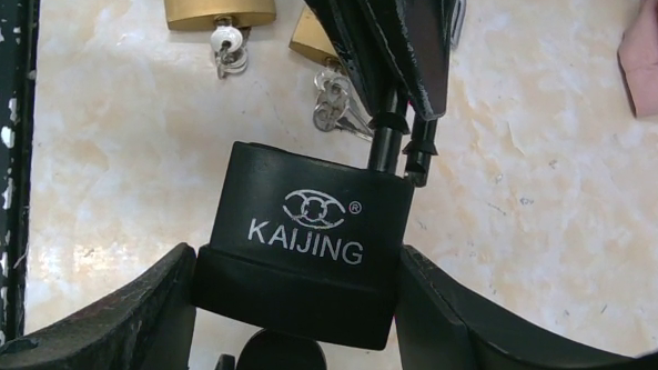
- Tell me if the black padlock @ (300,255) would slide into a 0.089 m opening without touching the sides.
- Yep
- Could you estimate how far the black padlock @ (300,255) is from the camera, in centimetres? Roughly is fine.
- That's 13 cm.
